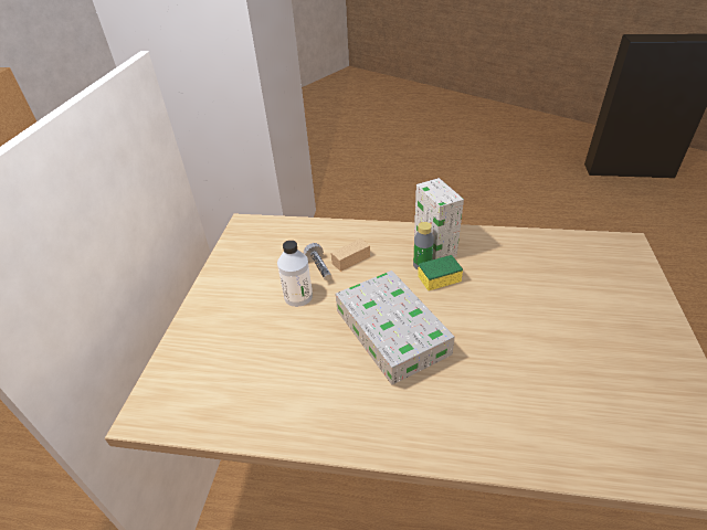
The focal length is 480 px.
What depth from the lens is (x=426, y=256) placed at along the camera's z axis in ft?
3.652

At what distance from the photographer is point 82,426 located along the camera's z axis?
958mm

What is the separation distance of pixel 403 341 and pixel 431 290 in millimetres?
214

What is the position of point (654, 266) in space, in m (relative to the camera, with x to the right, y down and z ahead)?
(0.693, 0.004, 1.116)

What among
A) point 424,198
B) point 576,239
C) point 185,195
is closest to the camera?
point 424,198

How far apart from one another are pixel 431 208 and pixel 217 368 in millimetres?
570

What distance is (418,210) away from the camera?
3.789 feet

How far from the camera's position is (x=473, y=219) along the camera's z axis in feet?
8.727

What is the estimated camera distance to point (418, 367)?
0.912 meters

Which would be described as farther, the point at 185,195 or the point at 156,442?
the point at 185,195

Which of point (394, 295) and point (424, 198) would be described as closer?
point (394, 295)

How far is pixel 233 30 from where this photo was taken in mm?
1659

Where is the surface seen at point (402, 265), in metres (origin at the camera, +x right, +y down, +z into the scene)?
(0.118, 0.001, 1.159)

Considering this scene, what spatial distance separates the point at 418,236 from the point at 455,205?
107 millimetres

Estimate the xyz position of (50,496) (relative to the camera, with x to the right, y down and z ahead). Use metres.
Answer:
(-1.001, 0.764, 1.600)

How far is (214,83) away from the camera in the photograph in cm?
179.4

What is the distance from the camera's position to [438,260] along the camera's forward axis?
1.108 m

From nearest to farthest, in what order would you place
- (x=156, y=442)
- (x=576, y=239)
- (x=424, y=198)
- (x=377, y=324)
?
(x=156, y=442) < (x=377, y=324) < (x=424, y=198) < (x=576, y=239)

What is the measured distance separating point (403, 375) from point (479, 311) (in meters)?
0.243

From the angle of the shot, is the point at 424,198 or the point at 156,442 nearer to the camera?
the point at 156,442

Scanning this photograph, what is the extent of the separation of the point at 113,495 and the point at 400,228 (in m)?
0.915

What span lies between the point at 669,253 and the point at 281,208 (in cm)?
189.3

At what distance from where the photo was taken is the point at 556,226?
257.3 centimetres
